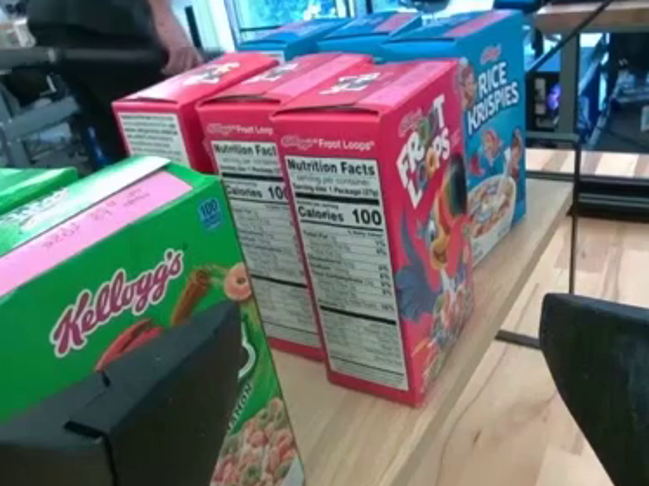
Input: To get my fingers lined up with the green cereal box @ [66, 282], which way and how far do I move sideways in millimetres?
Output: 69 millimeters left.
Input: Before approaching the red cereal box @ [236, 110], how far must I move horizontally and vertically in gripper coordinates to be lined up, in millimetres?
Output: 49 millimeters left, 24 millimeters up.
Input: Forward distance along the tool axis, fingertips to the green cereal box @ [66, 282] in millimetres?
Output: 14 millimeters.
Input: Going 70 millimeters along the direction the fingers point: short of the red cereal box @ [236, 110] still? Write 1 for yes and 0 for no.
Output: 1
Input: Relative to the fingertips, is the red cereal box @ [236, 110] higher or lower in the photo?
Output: Higher.
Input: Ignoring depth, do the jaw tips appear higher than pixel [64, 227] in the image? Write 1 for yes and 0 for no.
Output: 0.
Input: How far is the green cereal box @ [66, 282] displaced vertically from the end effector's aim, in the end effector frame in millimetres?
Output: 2 millimeters up.
